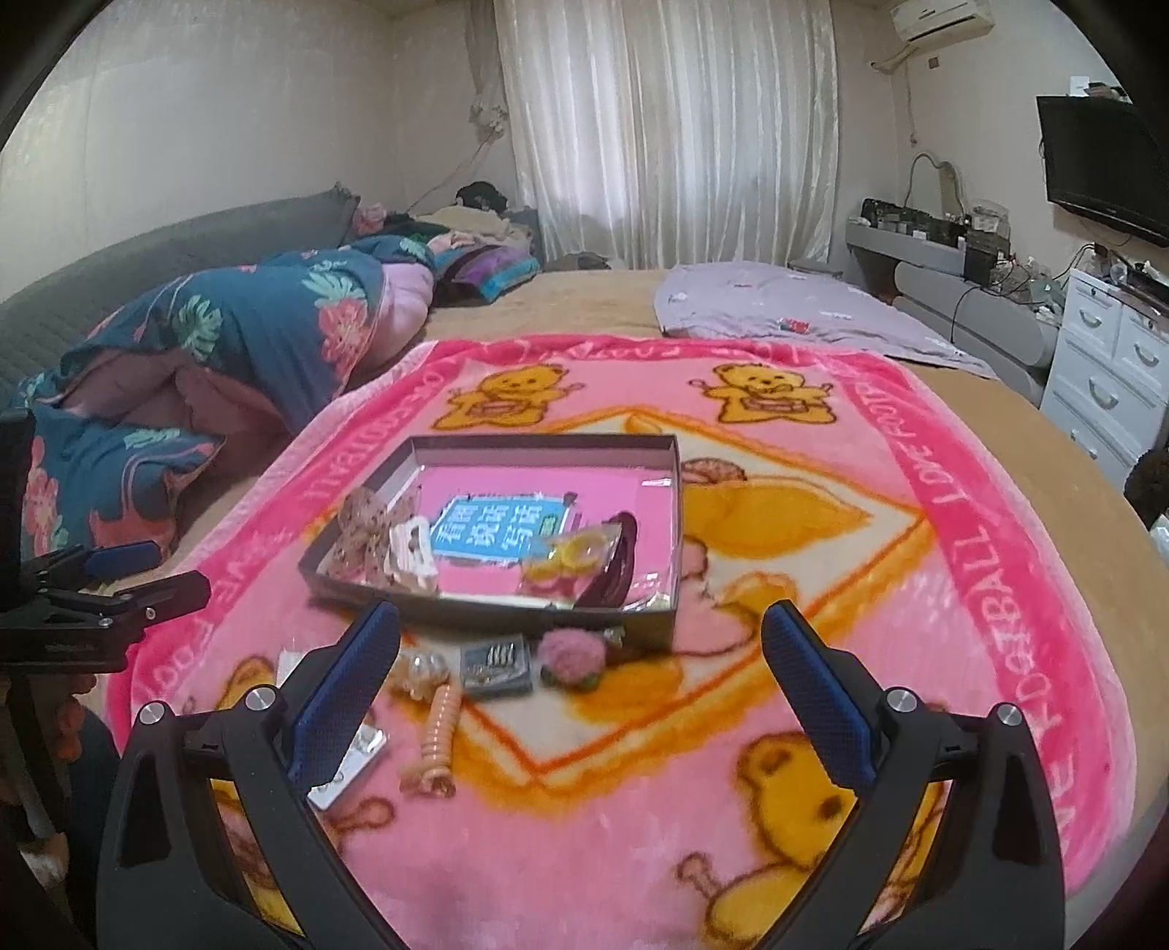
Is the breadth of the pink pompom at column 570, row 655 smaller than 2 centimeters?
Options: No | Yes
No
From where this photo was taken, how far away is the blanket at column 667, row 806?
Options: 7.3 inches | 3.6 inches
7.3 inches
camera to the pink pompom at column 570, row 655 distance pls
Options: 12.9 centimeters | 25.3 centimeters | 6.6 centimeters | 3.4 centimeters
25.3 centimeters
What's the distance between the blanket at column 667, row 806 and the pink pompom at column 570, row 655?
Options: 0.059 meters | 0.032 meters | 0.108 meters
0.108 meters
